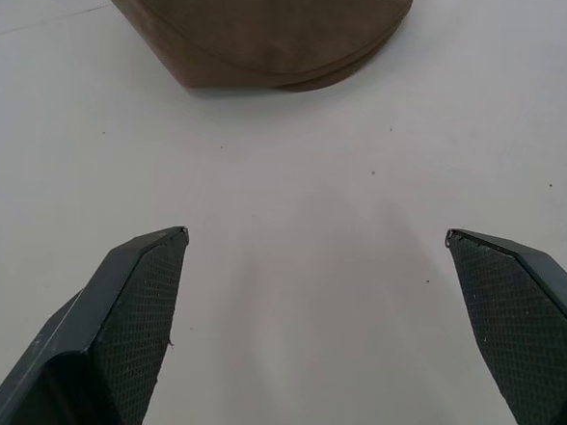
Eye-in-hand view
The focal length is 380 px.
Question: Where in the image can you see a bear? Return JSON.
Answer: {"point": null}

Question: Check: the spot at pixel 175,64 nearer than 30 centimeters to camera? Return JSON.
Answer: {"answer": true}

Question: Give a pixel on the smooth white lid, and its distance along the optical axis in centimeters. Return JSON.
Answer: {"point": null, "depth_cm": null}

Question: Locate the cap with one point. Return JSON.
Answer: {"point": [262, 27]}

